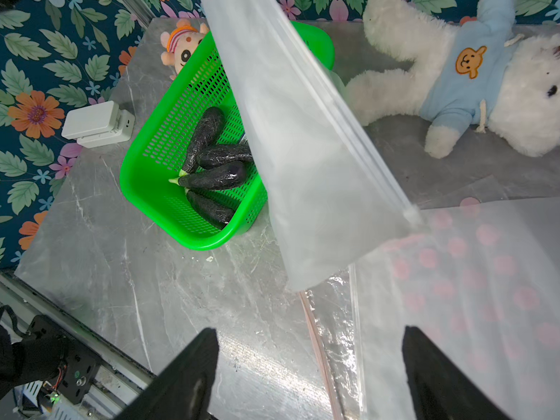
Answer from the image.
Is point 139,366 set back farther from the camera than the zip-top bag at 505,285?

yes

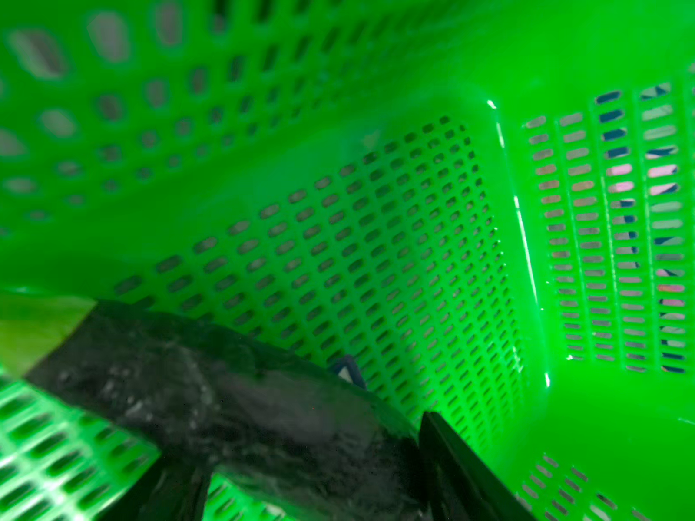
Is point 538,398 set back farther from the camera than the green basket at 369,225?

yes

